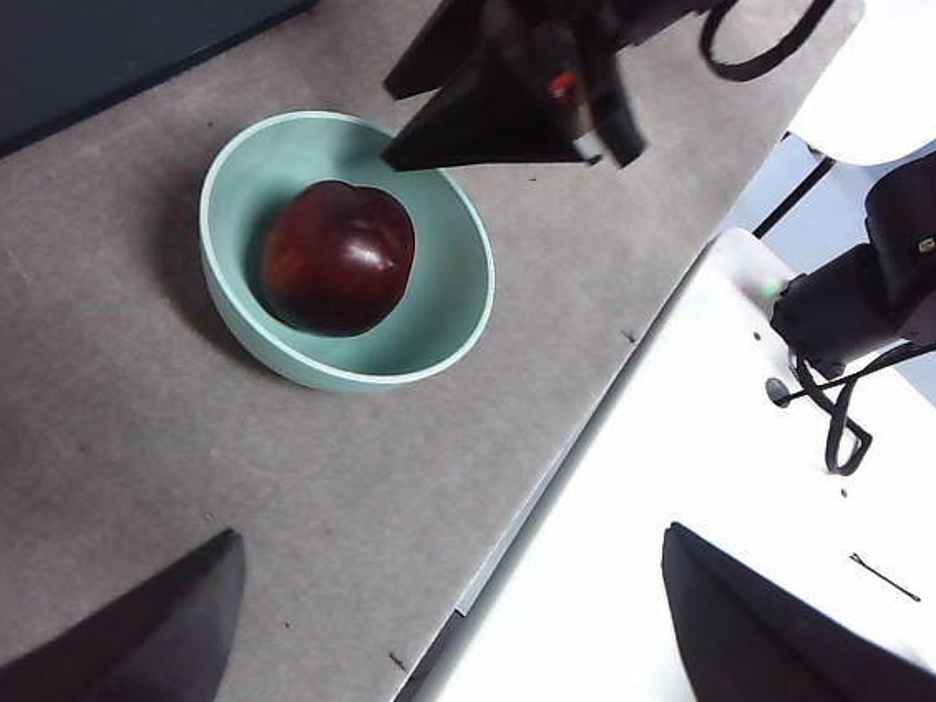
required lateral move for the teal bowl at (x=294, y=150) - Left.
Wrist-cam up/down from the tool axis toward the teal bowl - Up.
remaining fingertip advance to the teal bowl - 0.222 m.
